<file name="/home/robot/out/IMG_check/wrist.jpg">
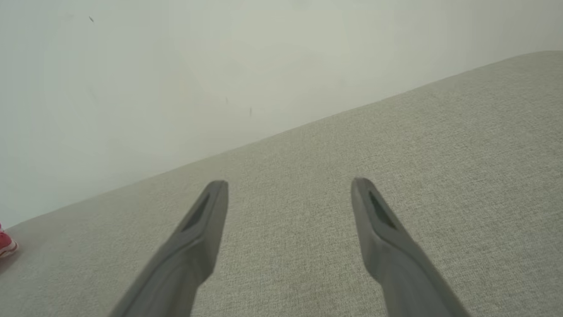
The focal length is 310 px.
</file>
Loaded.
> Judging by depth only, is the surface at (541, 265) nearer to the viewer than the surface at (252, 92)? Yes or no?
Yes.
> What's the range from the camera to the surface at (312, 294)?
200 mm.
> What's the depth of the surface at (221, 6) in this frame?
558 mm.
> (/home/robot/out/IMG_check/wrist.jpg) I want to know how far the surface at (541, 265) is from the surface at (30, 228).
655 mm.
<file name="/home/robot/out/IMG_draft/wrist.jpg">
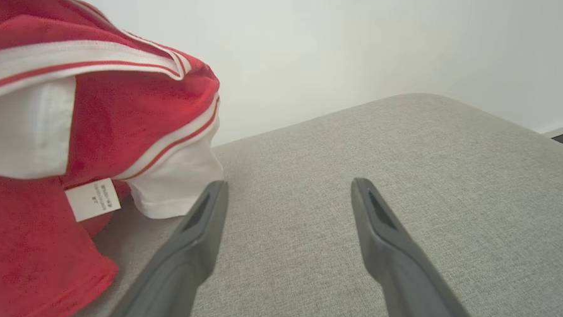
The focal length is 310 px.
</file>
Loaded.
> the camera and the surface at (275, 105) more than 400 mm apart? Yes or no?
Yes.
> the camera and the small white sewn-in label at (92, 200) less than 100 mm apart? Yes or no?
No.
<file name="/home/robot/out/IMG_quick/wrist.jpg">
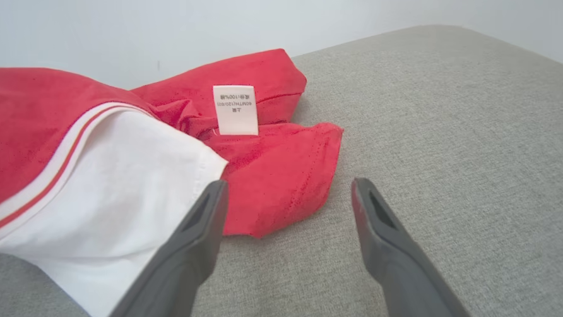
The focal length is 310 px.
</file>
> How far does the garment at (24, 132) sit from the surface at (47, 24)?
504 mm.
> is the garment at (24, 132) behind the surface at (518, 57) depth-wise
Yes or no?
No.
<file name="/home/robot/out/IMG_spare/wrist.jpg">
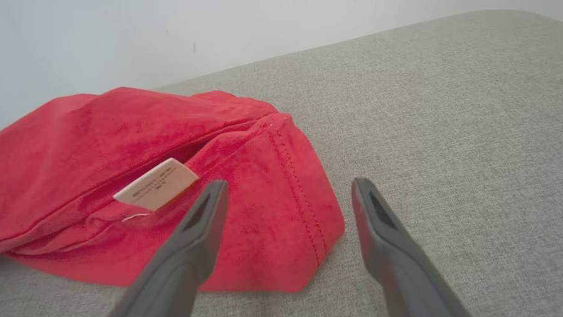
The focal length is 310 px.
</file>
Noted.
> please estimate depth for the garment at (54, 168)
180 mm.
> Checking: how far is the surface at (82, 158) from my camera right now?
180 mm.
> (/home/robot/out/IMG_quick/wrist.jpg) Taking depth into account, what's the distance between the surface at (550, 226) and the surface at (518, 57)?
245 mm.
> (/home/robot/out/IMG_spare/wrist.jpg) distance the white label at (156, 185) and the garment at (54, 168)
74 mm.
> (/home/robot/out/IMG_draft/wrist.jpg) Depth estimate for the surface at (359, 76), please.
677 mm.
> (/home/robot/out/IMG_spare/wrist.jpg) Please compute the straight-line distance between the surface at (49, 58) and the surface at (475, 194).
706 mm.
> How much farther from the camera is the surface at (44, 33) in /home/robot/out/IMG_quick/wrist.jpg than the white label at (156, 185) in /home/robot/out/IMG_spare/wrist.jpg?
416 mm.
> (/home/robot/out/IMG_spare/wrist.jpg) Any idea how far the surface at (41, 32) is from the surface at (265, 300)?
652 mm.
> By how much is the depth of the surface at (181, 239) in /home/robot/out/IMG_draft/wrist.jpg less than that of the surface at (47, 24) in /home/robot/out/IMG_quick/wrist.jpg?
477 mm.
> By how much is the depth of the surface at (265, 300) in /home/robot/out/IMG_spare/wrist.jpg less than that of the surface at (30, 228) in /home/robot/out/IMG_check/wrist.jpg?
362 mm.
